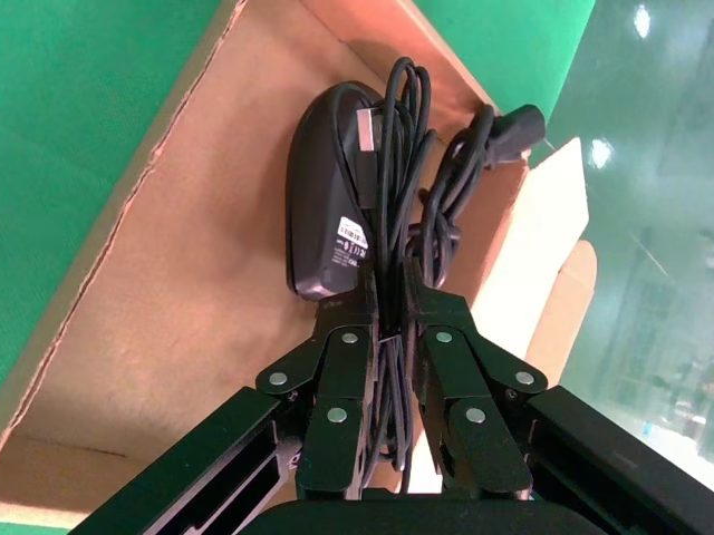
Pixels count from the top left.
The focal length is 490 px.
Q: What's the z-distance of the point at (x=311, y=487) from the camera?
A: 7.2 centimeters
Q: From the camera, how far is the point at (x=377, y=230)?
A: 14.7 centimeters
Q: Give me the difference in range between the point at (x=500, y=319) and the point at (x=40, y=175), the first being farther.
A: 15.5 centimeters
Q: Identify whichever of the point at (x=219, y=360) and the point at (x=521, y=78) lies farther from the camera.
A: the point at (x=521, y=78)
